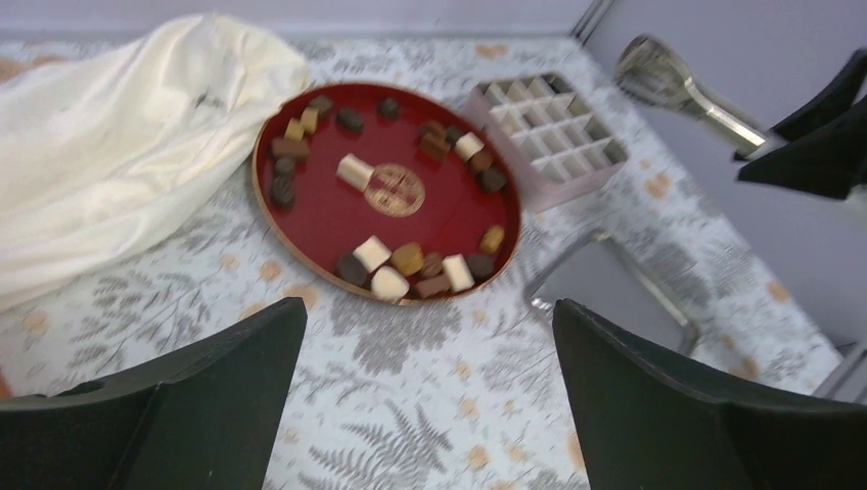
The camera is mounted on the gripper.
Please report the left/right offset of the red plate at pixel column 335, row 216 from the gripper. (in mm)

Best guess: 102 millimetres left.

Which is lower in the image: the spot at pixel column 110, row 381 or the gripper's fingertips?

In the image, the spot at pixel column 110, row 381 appears lower than the gripper's fingertips.

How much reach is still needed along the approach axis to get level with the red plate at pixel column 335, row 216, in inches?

Estimated 9.3 inches.

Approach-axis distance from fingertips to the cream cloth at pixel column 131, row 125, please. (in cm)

25.4 centimetres forward.

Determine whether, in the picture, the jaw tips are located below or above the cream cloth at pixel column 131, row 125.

In the picture, the jaw tips are below the cream cloth at pixel column 131, row 125.

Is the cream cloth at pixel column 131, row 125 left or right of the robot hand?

My answer: left.

